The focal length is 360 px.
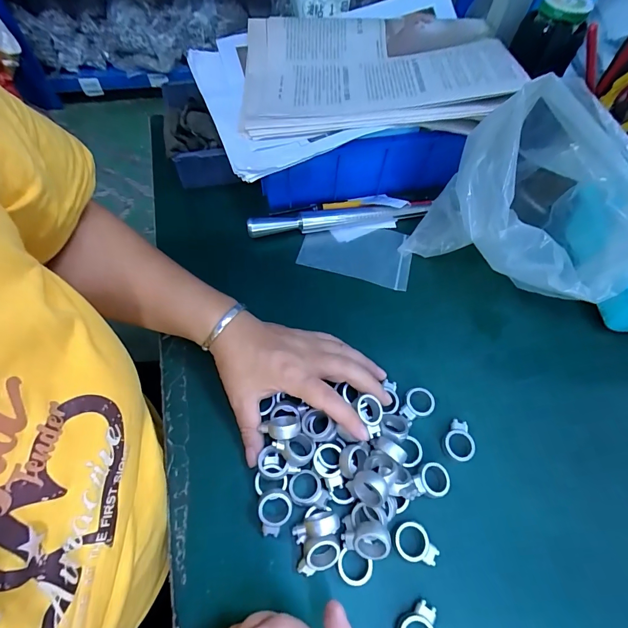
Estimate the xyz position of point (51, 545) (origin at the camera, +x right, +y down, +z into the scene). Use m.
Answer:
(-0.129, 0.113, 0.177)

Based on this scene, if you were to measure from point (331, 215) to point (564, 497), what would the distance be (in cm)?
35.1

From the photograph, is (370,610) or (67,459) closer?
(67,459)

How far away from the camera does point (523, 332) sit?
1.235 feet

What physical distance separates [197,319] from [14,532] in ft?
0.577

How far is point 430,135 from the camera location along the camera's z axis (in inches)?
15.31

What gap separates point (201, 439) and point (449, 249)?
310mm

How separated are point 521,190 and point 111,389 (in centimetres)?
46.3

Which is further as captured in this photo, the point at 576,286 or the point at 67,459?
the point at 576,286

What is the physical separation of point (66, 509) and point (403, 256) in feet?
1.183

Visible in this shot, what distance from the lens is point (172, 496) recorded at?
290mm

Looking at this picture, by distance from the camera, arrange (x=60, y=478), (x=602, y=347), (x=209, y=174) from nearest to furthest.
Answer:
(x=60, y=478) < (x=602, y=347) < (x=209, y=174)

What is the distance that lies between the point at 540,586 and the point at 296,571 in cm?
18.6

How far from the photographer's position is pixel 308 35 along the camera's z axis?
41.9 cm

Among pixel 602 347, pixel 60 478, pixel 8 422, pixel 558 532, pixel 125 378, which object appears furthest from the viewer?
pixel 602 347

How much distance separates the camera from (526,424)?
1.097 ft

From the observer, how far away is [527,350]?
36.9cm

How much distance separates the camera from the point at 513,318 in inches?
15.01

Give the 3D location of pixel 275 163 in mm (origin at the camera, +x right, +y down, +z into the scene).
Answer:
(-36, -140, 337)

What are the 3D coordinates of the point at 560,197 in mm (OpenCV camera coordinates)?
(253, -120, 371)

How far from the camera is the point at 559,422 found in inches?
13.25

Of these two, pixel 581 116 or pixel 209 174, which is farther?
pixel 209 174

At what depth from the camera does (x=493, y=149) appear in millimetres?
294
